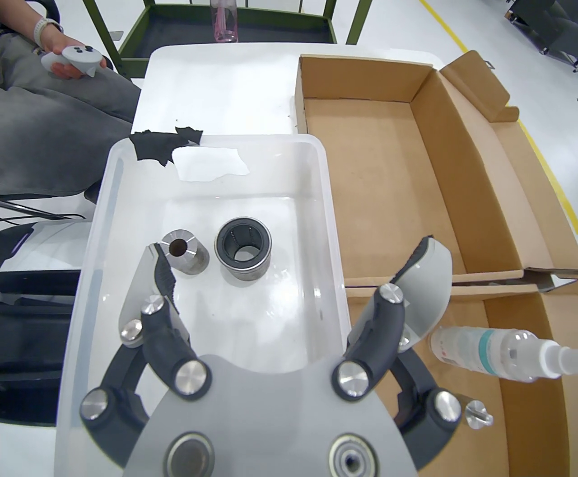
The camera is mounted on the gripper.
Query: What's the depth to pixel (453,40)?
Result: Somewhere near 163.7 centimeters.
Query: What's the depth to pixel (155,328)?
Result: Somewhere near 7.5 centimeters.
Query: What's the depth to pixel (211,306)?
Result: Somewhere near 24.0 centimeters.
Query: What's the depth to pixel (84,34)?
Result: Somewhere near 135.1 centimeters.
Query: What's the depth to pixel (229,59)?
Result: Somewhere near 38.5 centimeters.
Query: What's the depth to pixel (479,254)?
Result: Somewhere near 24.6 centimeters.
